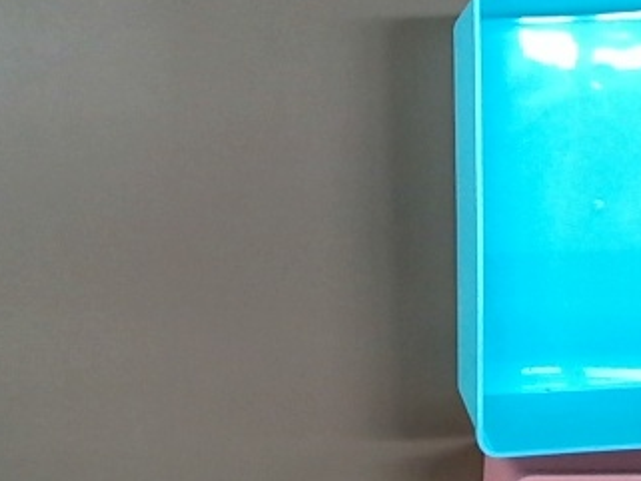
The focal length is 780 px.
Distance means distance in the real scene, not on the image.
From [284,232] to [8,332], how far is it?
23.3 centimetres

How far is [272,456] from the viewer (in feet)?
2.04

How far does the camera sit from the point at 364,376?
0.62 meters

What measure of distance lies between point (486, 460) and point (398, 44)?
0.34m

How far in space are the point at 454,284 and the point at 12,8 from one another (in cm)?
39.5

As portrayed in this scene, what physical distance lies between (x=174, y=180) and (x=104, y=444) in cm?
22.2

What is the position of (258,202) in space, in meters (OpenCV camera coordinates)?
(-0.048, -0.029, 0.597)

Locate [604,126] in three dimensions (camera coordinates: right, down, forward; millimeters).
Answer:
(216, -87, 604)

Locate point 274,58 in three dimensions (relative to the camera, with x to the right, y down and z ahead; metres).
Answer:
(-0.035, -0.136, 0.584)

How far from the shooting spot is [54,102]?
579 millimetres

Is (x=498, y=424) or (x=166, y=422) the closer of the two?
(x=498, y=424)

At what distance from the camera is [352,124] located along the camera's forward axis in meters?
0.59

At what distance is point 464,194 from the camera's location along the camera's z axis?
22.17 inches

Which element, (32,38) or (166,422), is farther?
(166,422)

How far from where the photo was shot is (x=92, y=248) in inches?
23.38

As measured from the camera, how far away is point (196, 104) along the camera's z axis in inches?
23.02

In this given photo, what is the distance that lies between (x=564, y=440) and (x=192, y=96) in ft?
1.20

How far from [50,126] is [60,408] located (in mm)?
224

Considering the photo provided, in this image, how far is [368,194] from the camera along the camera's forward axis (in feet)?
1.97

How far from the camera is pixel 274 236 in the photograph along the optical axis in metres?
0.60
